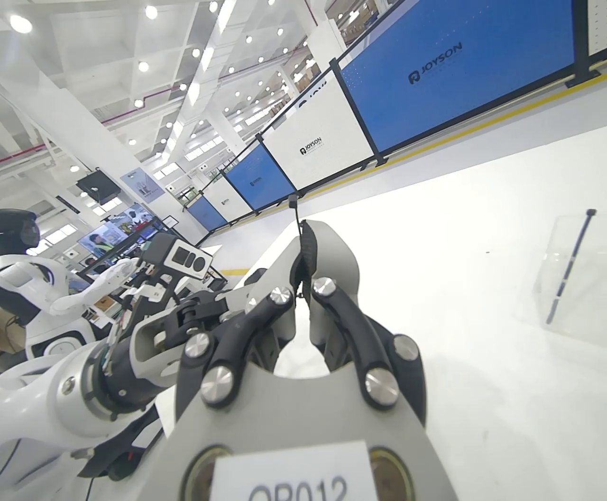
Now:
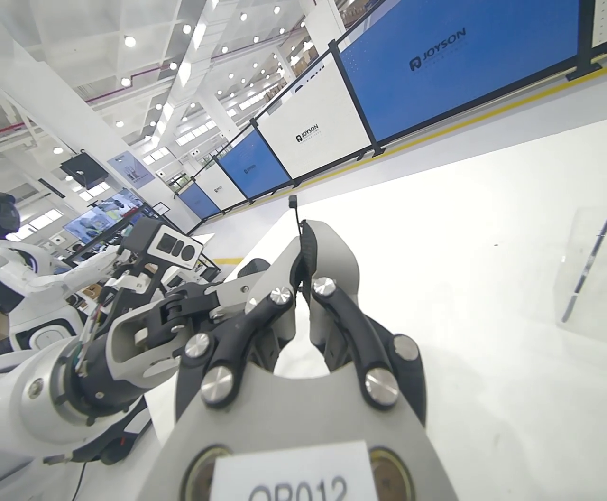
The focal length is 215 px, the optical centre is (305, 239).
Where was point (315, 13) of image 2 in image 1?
[317, 33]
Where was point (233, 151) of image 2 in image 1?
[239, 165]
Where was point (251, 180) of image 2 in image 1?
[257, 192]
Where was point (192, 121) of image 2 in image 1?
[201, 137]
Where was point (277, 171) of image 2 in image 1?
[282, 182]
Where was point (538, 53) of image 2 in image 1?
[535, 62]
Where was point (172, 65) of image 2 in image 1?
[182, 86]
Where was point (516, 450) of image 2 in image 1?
[506, 446]
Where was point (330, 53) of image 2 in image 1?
[331, 70]
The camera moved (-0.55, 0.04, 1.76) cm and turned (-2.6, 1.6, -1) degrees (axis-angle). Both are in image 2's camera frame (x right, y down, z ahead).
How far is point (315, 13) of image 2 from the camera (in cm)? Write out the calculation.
Match in image 1: (317, 33)
Lens distortion: small
Corrected for the turn = (317, 33) rotated by (2.6, -1.6, 1) degrees = (315, 14)
Disparity in y = 14 - 13 = 1 px, too small to triangulate
Estimated depth: about 490.7 cm
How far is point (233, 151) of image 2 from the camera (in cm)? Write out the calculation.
Match in image 1: (239, 165)
Lens distortion: small
Corrected for the turn = (239, 165) rotated by (2.6, -1.6, 1) degrees = (233, 152)
Disparity in y = 152 - 151 = 1 px, too small to triangulate
Estimated depth: about 326.1 cm
